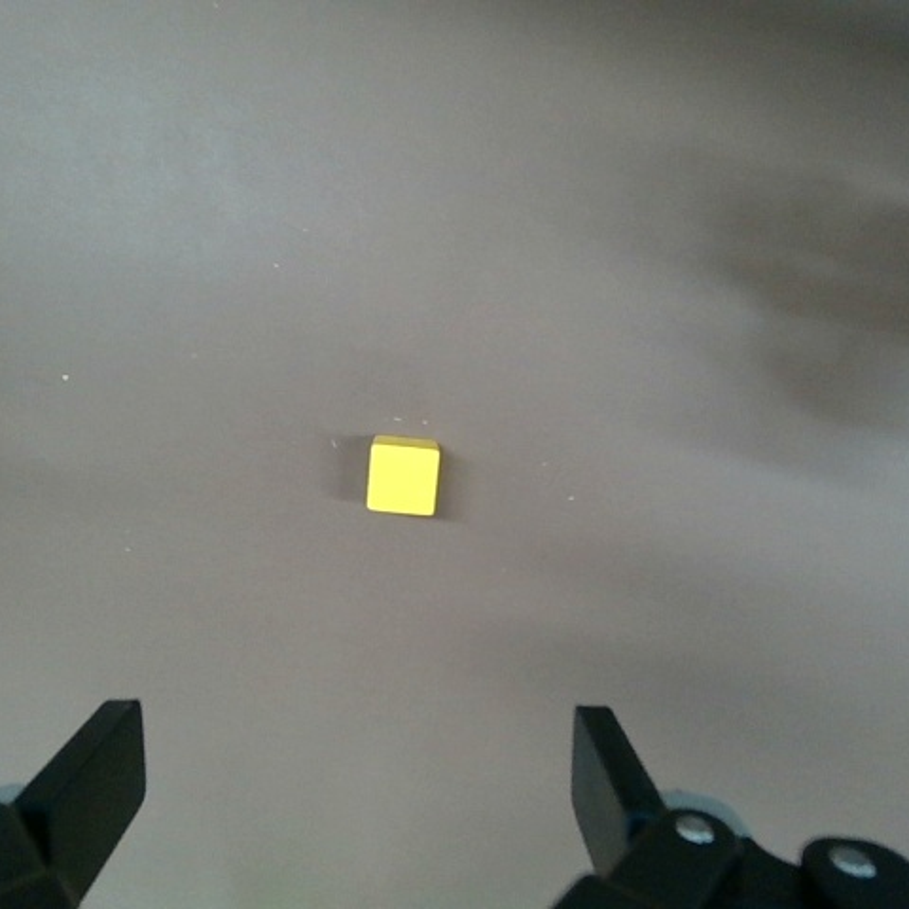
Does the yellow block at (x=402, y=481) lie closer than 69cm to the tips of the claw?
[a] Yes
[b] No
[a]
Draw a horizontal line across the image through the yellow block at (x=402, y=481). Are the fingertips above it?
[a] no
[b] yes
[a]
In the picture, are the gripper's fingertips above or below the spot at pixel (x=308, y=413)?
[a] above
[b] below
[b]
